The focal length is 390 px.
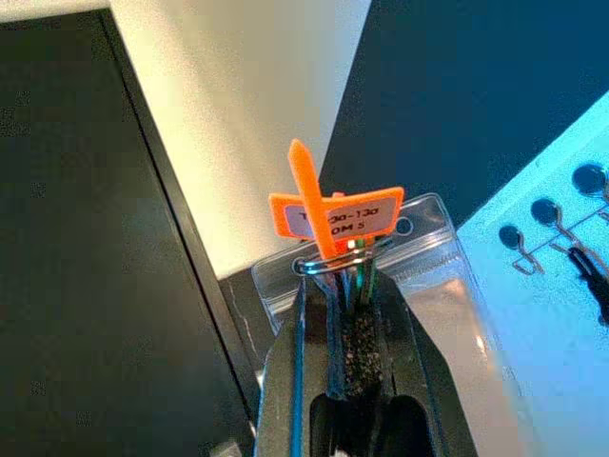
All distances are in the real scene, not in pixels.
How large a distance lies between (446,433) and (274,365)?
0.033 m

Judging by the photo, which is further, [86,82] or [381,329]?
[86,82]

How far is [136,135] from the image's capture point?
34.77 inches

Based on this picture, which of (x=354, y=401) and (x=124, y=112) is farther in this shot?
(x=124, y=112)

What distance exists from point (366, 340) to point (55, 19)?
121.6 cm

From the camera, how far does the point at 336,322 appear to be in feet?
0.266

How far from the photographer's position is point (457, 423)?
6.8 centimetres

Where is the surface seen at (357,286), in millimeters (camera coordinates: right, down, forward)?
(11, 13, 81)

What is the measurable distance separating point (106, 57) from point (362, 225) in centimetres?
107.5

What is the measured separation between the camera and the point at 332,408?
0.228ft

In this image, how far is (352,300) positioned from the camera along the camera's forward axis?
3.21 inches

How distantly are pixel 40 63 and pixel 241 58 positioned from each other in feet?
1.570

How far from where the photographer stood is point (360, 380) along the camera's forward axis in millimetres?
71

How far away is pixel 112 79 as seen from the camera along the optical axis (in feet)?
3.034

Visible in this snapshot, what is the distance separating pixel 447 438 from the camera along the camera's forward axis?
6.6 centimetres

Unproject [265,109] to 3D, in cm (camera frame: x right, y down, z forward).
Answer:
(-9.4, -27.2, 91.1)
